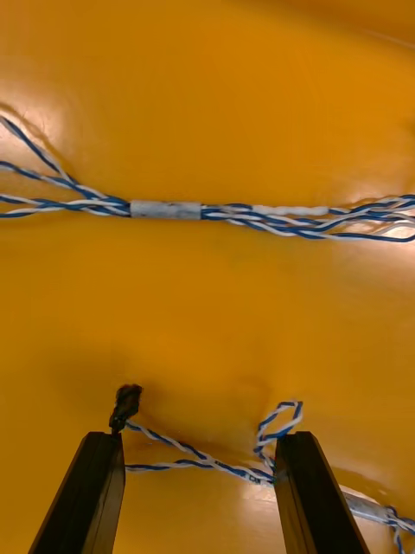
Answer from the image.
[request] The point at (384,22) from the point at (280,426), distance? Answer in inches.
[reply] 5.0 in
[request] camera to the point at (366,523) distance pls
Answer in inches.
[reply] 5.0 in
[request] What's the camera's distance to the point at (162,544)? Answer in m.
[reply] 0.128 m
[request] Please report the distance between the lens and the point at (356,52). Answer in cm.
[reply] 9.5 cm
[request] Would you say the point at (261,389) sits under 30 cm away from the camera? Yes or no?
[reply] Yes
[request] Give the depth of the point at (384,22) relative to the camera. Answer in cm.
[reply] 9.2 cm
